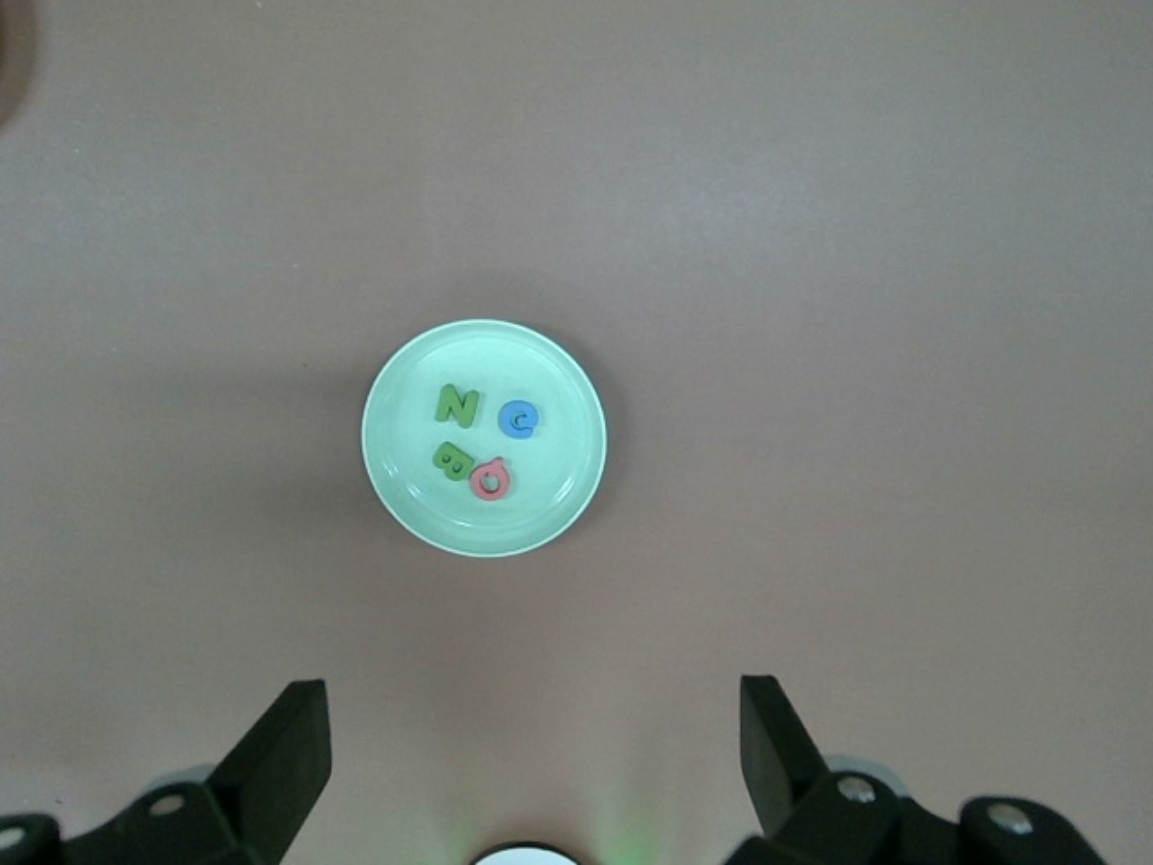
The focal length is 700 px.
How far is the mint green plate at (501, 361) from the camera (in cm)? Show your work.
Actual size ~ 19.7 cm
Edges: (363, 437), (606, 437)
Size in pixels = 606 - 363 = 243 px
Depth = focal length * actual size / size in pixels = 700 * 19.7 / 243 = 56.7 cm
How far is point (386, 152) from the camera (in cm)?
54.1
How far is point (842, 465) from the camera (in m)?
0.591
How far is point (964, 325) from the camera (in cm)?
56.4
